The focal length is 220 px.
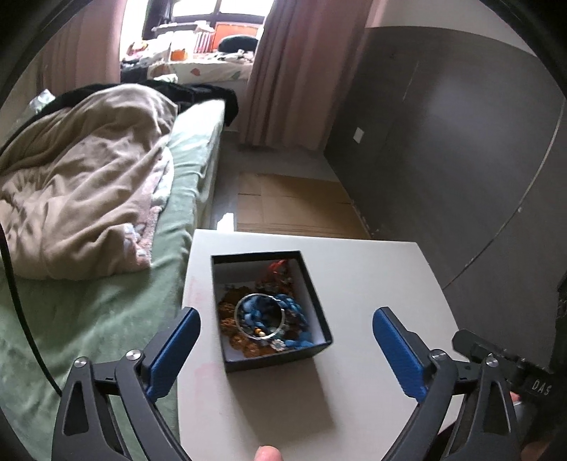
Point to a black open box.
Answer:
(315, 355)

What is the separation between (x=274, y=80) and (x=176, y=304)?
4.692 feet

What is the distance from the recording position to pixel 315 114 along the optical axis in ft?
4.371

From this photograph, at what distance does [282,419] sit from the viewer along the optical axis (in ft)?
0.561

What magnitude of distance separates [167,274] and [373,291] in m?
0.298

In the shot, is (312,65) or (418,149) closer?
(418,149)

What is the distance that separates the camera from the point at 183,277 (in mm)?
286

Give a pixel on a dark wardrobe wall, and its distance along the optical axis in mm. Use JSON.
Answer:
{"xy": [443, 142], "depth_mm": 605}

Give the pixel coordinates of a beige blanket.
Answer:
[81,192]

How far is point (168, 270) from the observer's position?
267mm

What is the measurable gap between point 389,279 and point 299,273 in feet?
0.580

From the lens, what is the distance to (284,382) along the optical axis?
0.657 ft

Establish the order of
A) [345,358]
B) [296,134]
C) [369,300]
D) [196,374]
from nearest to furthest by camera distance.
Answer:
1. [196,374]
2. [345,358]
3. [369,300]
4. [296,134]

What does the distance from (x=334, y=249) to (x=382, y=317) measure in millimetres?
255

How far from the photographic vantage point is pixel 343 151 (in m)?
1.357

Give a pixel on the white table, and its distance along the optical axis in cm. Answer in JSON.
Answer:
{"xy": [372, 284], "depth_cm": 31.8}

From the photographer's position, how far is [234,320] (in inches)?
8.02

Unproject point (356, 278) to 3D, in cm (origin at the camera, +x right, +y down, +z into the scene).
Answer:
(10.9, 5.0, 31.9)

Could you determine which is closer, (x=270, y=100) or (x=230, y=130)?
(x=270, y=100)

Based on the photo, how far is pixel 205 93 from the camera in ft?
2.674

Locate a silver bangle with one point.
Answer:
(260, 317)

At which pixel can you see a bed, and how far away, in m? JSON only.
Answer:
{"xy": [106, 319], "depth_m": 0.188}

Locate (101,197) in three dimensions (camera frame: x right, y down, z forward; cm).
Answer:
(-28.6, -7.6, 24.3)
